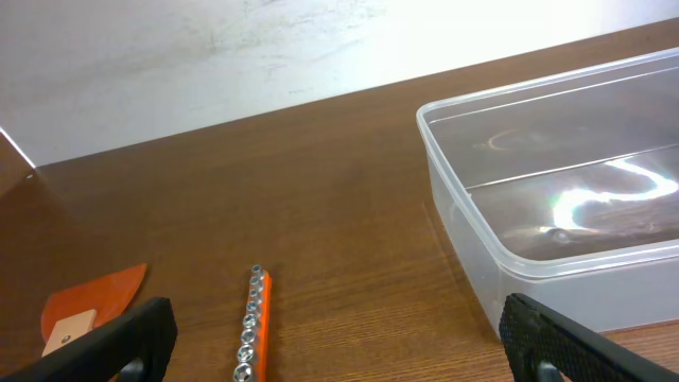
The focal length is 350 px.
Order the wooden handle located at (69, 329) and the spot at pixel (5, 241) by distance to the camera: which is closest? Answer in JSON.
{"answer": "wooden handle located at (69, 329)"}
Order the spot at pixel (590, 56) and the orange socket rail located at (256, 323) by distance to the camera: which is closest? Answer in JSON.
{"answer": "orange socket rail located at (256, 323)"}
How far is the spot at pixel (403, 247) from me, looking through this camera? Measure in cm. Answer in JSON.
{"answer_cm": 31.5}
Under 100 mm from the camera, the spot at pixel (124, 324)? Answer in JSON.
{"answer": true}
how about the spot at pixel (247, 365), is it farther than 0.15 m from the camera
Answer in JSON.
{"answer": true}
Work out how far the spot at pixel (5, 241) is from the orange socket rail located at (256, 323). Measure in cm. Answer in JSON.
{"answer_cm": 44.0}
